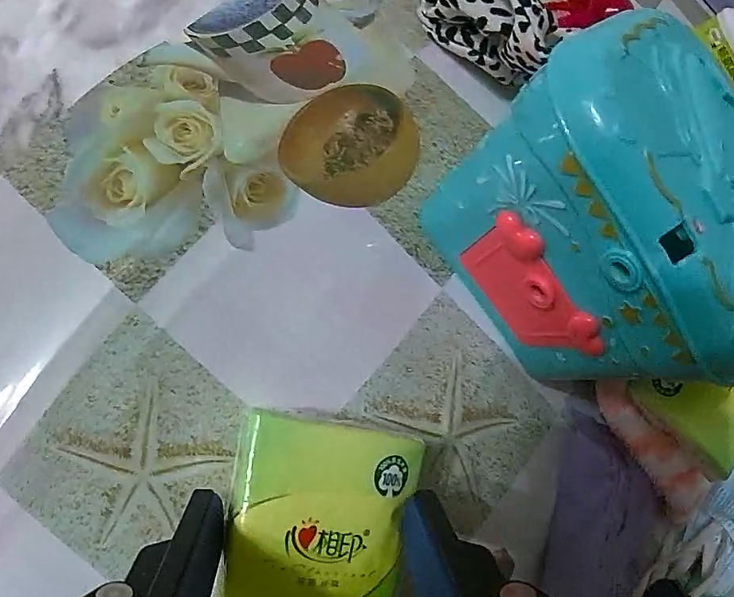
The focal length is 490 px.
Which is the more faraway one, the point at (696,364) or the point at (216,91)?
The point at (216,91).
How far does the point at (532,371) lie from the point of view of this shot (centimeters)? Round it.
Approximately 15 centimetres.
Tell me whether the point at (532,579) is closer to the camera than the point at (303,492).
No.
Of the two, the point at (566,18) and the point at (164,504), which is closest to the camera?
The point at (164,504).
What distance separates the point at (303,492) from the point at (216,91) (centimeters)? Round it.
Approximately 12 centimetres.
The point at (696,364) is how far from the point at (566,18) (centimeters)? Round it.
Approximately 17 centimetres.
